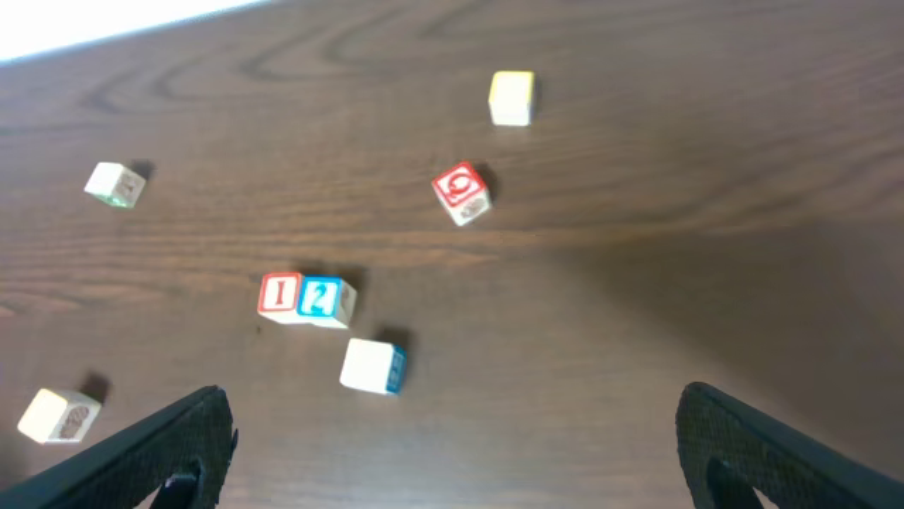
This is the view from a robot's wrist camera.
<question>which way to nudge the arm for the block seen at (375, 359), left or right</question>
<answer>left</answer>
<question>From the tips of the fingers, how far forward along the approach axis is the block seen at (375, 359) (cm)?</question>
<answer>16.9</answer>
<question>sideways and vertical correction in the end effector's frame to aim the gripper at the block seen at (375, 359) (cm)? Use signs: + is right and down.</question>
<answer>[-4.8, 11.5]</answer>
